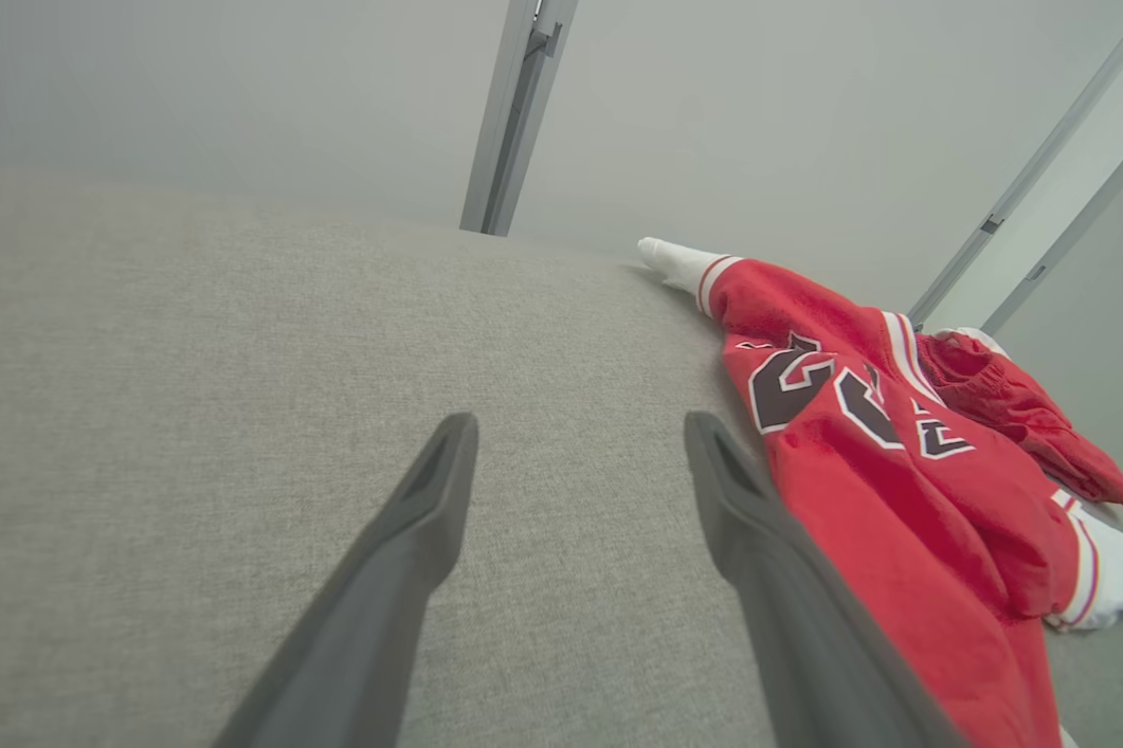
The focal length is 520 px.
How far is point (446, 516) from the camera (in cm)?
8.1
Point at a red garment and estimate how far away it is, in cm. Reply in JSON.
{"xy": [916, 495], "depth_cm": 22.0}
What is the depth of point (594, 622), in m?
0.161
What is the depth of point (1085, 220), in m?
0.867
